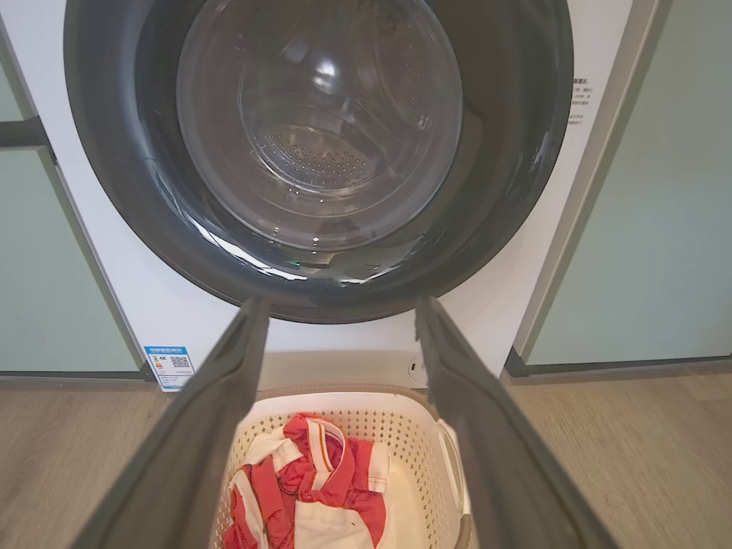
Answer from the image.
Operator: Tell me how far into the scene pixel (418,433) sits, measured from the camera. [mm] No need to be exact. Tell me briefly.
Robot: Depth: 543 millimeters.
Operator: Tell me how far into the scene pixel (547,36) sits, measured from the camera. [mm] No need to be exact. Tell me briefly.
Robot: Depth: 321 millimeters.
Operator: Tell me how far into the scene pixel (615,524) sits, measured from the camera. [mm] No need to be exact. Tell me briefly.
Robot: Depth: 548 millimeters.
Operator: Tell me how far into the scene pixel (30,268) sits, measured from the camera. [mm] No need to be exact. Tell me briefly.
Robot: Depth: 487 millimeters.
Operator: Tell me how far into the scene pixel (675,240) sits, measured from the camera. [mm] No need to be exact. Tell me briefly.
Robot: Depth: 524 millimeters.
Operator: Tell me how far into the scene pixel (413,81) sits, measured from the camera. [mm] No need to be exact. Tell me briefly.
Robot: Depth: 379 millimeters.
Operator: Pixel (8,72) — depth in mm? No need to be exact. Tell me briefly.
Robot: Its depth is about 340 millimeters.
